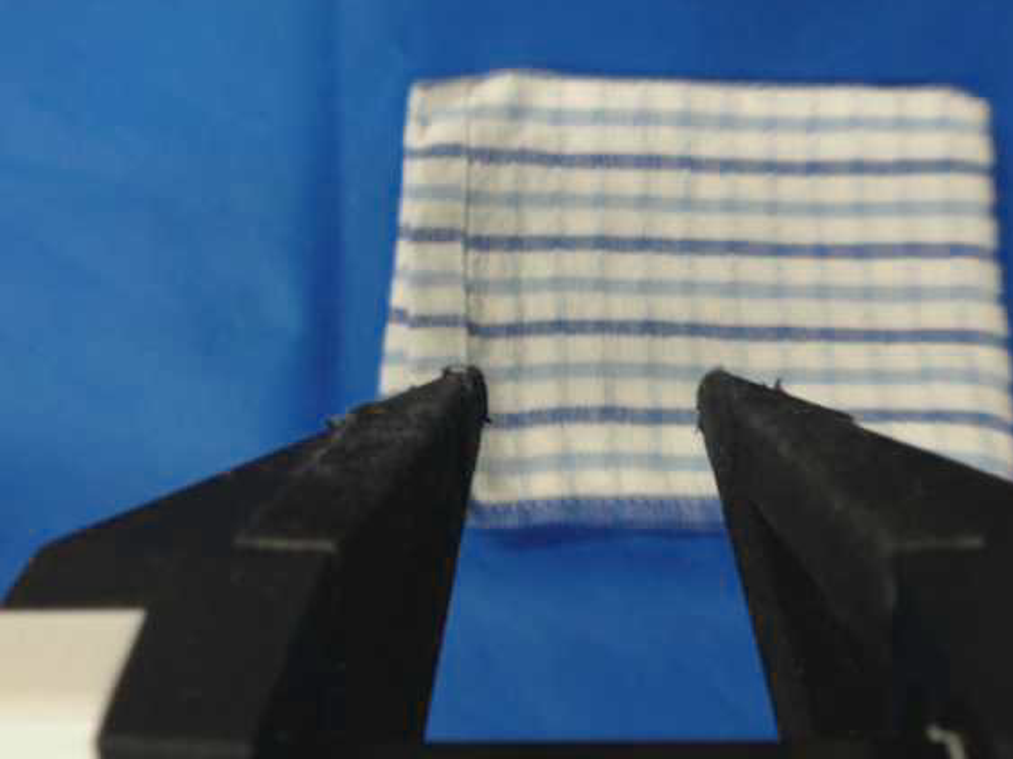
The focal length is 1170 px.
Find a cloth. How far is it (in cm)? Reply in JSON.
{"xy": [614, 238], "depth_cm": 35.6}
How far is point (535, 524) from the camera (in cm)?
32.7
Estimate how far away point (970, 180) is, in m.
0.36
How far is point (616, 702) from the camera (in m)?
0.31
